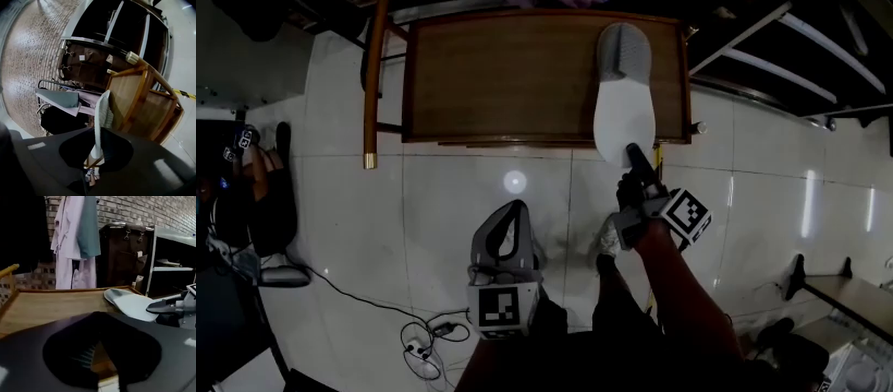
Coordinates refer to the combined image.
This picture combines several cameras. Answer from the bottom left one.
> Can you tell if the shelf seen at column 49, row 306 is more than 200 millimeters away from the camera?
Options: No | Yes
Yes
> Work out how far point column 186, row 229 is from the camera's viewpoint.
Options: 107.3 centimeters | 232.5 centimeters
107.3 centimeters
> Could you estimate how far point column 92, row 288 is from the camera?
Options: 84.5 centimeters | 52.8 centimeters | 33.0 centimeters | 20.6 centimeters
52.8 centimeters
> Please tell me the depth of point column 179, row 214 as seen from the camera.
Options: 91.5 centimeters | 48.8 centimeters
91.5 centimeters
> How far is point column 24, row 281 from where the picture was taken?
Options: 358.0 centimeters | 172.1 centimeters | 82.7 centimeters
82.7 centimeters
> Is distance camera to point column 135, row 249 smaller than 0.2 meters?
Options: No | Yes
No
